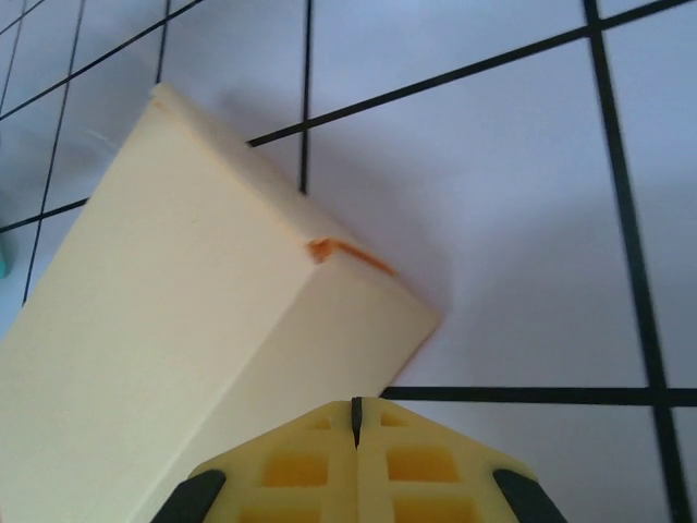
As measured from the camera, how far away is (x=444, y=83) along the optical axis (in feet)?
0.463

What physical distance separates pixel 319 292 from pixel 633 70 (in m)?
0.102

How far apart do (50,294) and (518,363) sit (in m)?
0.164

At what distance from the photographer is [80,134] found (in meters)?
0.263

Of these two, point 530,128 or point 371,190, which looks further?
point 371,190

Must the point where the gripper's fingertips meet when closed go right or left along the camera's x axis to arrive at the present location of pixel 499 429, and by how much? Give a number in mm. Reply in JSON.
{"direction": "right", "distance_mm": 37}

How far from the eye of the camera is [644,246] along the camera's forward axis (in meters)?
0.103

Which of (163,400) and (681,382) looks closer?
(681,382)

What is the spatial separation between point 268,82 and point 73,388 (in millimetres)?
139

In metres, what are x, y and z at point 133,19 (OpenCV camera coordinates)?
(-0.132, -0.152, 0.262)

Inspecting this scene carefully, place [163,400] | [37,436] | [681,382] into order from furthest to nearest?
1. [37,436]
2. [163,400]
3. [681,382]

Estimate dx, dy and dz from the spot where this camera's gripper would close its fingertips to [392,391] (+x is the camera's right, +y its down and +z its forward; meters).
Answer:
(0.011, 0.003, 0.034)

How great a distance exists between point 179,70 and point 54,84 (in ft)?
0.466

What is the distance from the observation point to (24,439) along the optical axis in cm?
14.8

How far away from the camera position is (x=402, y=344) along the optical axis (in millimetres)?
123

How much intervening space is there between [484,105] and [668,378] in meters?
0.089

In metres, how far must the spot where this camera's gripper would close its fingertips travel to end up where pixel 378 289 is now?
0.034

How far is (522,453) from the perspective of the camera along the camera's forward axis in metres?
0.106

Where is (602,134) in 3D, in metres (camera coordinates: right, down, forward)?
(0.068, -0.035, 0.113)

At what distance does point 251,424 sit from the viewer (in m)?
0.113

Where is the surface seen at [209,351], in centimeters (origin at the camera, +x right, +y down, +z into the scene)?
(-3.6, 2.2, 11.1)

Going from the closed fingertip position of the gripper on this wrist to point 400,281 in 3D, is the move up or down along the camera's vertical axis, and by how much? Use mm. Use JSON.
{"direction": "up", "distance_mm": 30}

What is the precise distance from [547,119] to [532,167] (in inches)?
0.58

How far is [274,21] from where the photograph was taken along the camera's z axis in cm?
19.3

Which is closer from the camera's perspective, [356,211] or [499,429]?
[499,429]

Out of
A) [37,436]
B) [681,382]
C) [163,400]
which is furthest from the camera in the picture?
[37,436]

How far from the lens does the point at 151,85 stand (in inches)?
9.19
